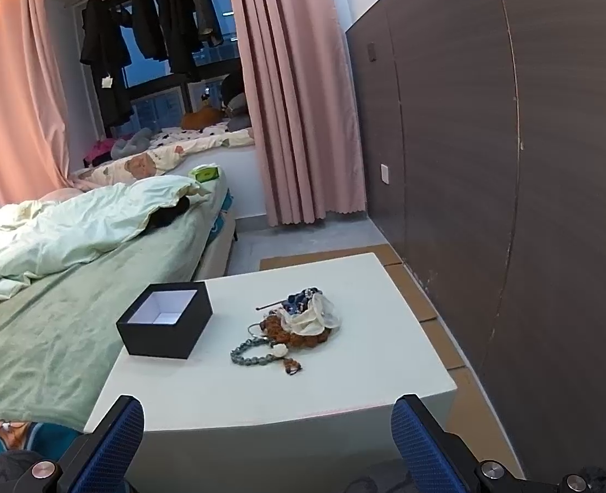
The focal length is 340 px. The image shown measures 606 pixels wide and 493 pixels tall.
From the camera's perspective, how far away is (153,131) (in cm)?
257.5

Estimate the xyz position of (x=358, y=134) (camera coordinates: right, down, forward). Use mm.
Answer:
(331, -662, 1889)

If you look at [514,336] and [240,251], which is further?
[240,251]

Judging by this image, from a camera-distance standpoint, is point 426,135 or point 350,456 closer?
point 350,456

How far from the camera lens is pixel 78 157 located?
2156 millimetres

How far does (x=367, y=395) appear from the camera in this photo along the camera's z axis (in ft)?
1.07

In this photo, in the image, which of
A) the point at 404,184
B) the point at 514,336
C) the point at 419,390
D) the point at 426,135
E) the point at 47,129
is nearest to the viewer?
the point at 419,390

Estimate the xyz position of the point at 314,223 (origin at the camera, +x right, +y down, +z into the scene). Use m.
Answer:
(0.074, -0.144, 2.113)

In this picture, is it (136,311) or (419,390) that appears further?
(136,311)

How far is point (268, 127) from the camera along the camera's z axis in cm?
179.7

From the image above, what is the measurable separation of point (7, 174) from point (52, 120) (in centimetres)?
59.6

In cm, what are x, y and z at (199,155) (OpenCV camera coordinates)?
(-60.6, -56.7, 193.2)

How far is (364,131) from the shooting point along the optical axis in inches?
72.60

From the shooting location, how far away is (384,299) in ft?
1.62

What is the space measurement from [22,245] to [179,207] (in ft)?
1.93

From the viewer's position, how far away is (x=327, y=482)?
357 mm

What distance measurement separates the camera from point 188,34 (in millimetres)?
1939

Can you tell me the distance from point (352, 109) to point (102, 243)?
1.50 m

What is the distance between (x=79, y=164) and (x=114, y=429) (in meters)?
2.76

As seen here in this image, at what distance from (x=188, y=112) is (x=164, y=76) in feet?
1.41

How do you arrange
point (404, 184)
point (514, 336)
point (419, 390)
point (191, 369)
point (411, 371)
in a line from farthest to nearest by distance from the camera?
1. point (404, 184)
2. point (514, 336)
3. point (191, 369)
4. point (411, 371)
5. point (419, 390)

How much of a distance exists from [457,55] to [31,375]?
117.7 centimetres

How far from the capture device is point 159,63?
97.51 inches
